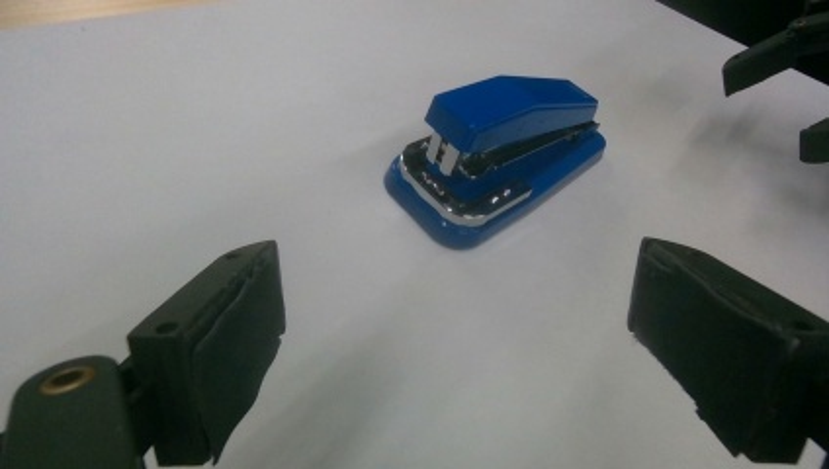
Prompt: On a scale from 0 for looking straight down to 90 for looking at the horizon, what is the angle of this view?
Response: 40 deg

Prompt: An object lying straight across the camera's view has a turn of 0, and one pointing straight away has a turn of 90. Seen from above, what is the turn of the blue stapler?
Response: 39 deg

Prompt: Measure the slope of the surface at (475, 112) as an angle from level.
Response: 4 deg

